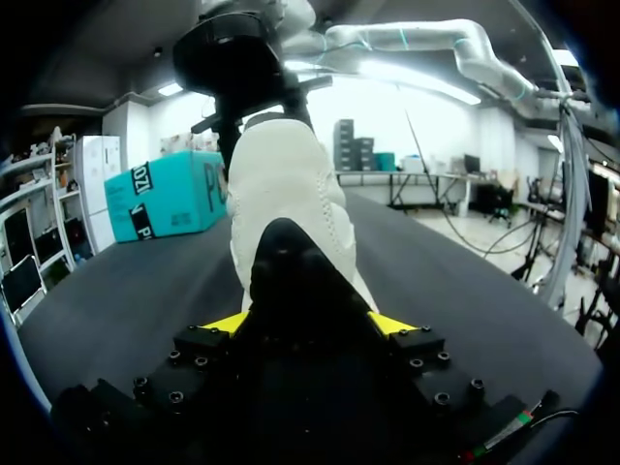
How distant is the point at x=419, y=108 from the point at x=469, y=323?
(1) 1.45 metres (2) 6.55 metres (3) 2.40 metres (4) 3.96 metres
(4)
Give me the depth of the point at x=452, y=218.
(1) 13.83 metres (2) 2.89 metres (3) 8.21 metres (4) 4.87 metres
(2)
How far is the point at x=448, y=114 located from the point at x=452, y=218?
(1) 2.07 metres (2) 4.48 metres (3) 3.04 metres
(1)
Say the depth of the point at x=364, y=127.
(1) 2.77 metres (2) 1.60 metres (3) 0.93 metres (4) 4.79 metres
(1)
So how far away from us is the point at x=419, y=108 in this picture?
(1) 1.34 metres (2) 2.71 metres
(2)
how much further back is the point at x=480, y=276 compared to the point at x=469, y=323
(1) 0.03 metres (2) 0.08 metres (3) 0.05 metres
(3)
Between the point at x=278, y=259 and the point at x=448, y=114, which is nearer the lens?
(1) the point at x=448, y=114 (2) the point at x=278, y=259
(2)
